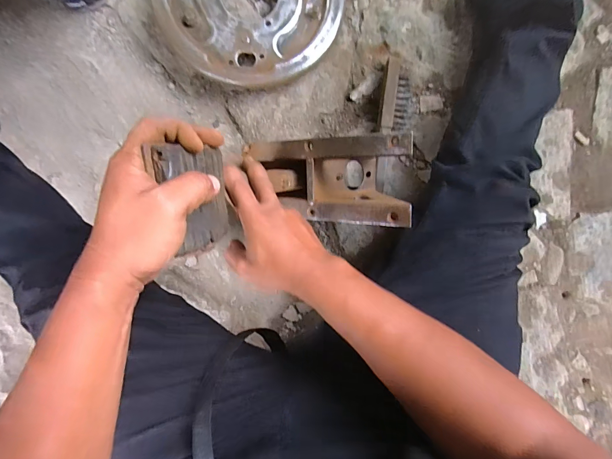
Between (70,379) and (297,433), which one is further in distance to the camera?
(297,433)

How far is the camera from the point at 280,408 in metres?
0.361

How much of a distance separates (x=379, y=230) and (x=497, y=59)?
293 millimetres

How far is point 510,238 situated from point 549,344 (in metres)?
0.285

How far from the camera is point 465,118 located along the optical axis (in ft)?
1.621

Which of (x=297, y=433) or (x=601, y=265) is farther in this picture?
(x=601, y=265)

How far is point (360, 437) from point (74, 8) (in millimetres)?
752

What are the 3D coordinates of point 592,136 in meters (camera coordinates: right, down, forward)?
(0.463, -0.150, 0.567)

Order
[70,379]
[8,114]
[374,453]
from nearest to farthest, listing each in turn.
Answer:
[70,379] → [374,453] → [8,114]

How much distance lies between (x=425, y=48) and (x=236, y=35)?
0.307m

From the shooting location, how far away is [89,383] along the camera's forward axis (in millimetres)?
227

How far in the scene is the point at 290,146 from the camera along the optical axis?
1.458ft

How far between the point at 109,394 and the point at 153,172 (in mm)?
158

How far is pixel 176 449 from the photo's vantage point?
1.125 ft

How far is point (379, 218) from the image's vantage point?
0.397 metres

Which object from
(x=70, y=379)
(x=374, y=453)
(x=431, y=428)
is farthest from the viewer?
(x=374, y=453)

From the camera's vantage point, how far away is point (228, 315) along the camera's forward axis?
1.952 ft

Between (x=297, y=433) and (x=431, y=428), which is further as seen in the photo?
(x=297, y=433)

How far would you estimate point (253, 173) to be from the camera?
0.384 metres

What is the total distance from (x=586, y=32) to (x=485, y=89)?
24.0 centimetres

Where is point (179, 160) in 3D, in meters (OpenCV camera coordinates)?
(-0.094, -0.051, 0.261)

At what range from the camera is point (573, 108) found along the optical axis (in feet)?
1.872

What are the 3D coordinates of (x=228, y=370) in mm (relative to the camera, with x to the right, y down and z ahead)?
(-83, 151, 373)
